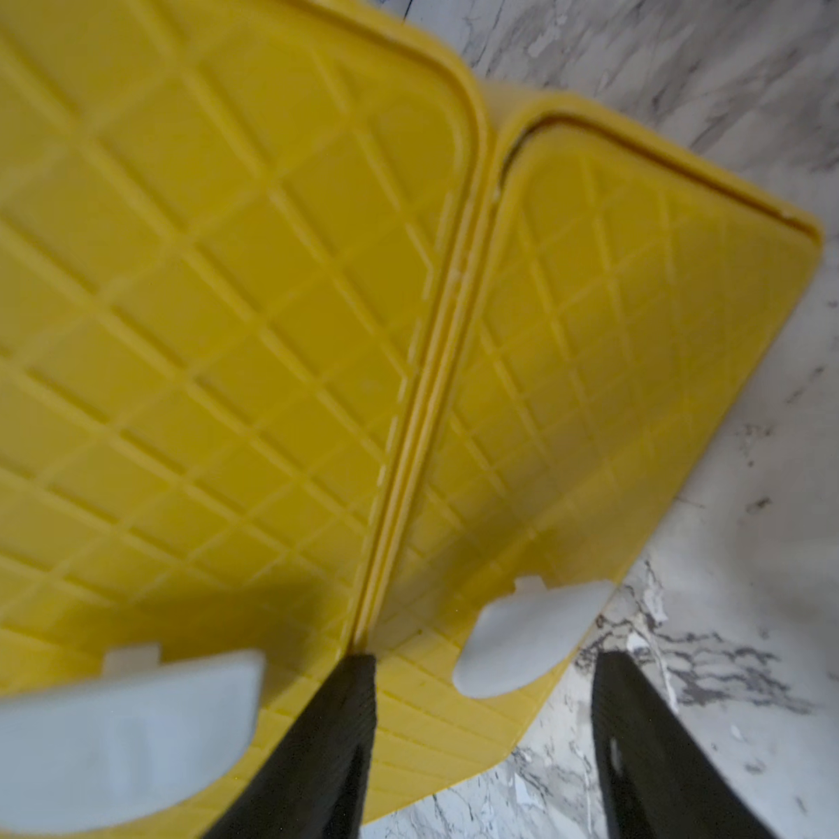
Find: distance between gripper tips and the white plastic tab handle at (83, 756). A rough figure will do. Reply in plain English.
It measures 6 centimeters.

